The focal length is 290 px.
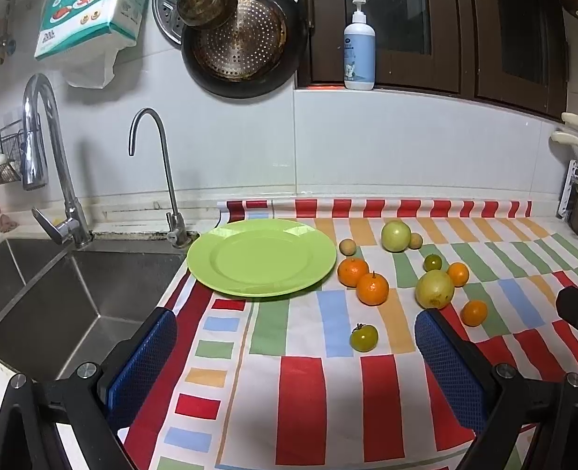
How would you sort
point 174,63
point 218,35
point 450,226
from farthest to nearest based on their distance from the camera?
point 450,226 → point 174,63 → point 218,35

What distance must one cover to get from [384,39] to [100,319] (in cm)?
91.4

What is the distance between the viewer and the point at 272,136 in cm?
51.3

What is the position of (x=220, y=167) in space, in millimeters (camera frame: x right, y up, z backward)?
(-135, 132, -547)

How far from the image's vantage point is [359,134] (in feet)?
1.646

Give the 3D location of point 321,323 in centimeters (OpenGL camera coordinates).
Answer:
(3.5, -9.9, -31.0)

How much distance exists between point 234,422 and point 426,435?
0.163m

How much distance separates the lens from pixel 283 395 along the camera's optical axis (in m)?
0.231

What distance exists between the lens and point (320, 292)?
36.1 centimetres

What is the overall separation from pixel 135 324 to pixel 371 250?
1.776ft

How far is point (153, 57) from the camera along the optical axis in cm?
43.8

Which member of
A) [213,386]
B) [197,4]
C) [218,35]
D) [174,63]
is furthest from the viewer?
[174,63]

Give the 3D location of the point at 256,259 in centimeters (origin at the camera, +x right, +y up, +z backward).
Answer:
(-4.8, -3.6, -42.5)

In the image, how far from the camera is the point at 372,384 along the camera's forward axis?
0.234 meters

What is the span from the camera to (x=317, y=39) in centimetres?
47.5

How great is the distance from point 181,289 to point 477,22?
0.790 m

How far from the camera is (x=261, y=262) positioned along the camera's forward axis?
1.367 feet

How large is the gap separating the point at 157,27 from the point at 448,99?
58.9 centimetres

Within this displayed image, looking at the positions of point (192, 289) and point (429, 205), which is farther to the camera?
point (429, 205)

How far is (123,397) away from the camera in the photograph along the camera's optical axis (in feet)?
0.205

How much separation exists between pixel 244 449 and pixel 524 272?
462 millimetres

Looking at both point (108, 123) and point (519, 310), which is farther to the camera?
point (108, 123)

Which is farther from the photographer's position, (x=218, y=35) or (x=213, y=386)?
(x=218, y=35)
